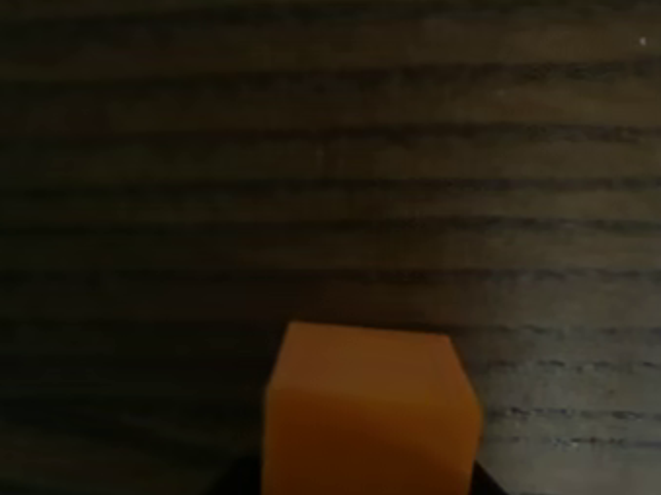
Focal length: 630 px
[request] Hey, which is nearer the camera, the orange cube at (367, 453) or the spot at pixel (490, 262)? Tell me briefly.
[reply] That's the orange cube at (367, 453).
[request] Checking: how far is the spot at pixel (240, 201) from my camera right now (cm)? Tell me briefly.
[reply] Approximately 9.6 centimeters.
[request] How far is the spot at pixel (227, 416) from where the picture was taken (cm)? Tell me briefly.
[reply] Somewhere near 10.2 centimeters.
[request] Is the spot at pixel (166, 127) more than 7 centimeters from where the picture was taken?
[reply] yes
